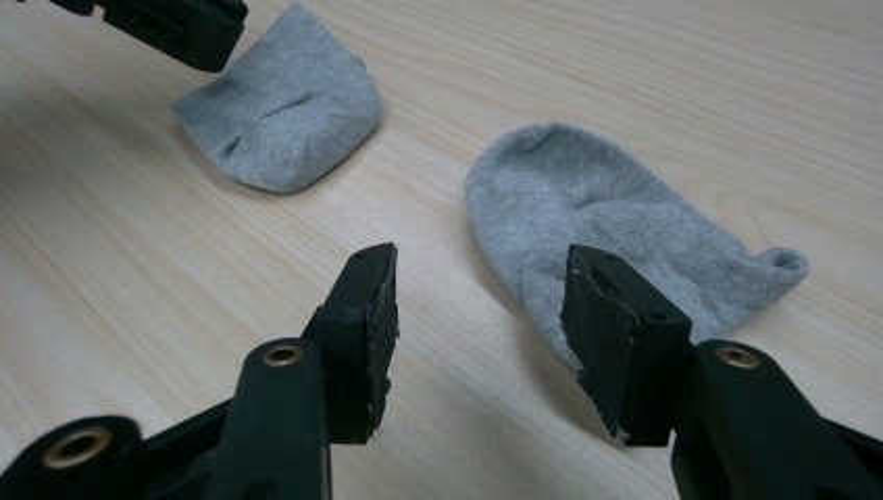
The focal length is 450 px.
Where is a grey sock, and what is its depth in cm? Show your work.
Location: (280, 119)
Edges: (217, 165), (353, 54)
Span in pixels = √((353 - 217)² + (165 - 54)²) = 176 px
Real span ≈ 8.0 cm
Distance = focal length · real span / span in pixels = 450 · 8.0 / 176 = 20.5 cm
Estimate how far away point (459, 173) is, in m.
0.188
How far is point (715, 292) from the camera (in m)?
0.139
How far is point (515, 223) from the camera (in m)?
0.157
